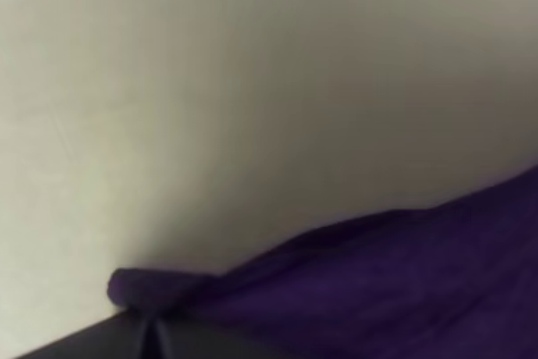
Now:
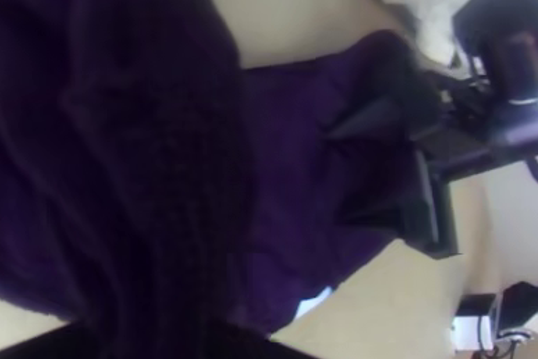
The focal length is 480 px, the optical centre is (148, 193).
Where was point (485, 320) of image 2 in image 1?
out of view
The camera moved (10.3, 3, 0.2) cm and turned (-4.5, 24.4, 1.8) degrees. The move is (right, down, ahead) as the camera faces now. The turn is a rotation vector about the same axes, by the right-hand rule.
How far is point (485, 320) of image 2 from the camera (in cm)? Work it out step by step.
Match in image 1: out of view, so can't triangulate
Estimated depth ≈ 52.3 cm
